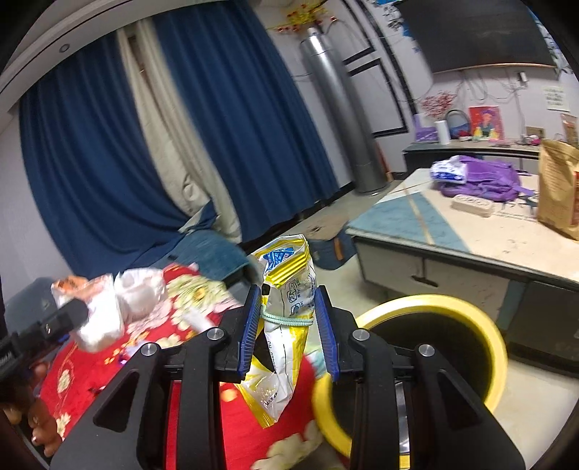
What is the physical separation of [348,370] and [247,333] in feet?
0.14

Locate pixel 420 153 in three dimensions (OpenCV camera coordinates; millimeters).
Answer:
(1049, -669, 1441)

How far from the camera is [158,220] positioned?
1590 mm

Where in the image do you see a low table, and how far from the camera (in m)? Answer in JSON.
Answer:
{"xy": [416, 213], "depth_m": 0.704}

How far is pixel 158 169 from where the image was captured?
143.6 cm

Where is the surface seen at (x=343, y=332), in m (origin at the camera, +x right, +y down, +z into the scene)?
(0.022, 0.038, 0.081)

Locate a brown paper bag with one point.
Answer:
(556, 188)

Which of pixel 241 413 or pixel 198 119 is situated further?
pixel 198 119

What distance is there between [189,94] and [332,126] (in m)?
1.55

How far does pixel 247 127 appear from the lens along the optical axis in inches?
70.57

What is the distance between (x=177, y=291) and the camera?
1.645 feet

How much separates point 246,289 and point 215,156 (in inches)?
48.81

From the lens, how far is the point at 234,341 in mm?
76

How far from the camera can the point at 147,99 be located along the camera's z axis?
1.28 meters

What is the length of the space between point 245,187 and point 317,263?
96.2 cm

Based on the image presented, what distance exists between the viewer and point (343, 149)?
2344mm

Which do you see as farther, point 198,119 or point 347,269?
point 198,119

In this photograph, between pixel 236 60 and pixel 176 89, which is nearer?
pixel 176 89

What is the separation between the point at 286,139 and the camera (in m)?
2.00

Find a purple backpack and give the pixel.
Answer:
(485, 180)
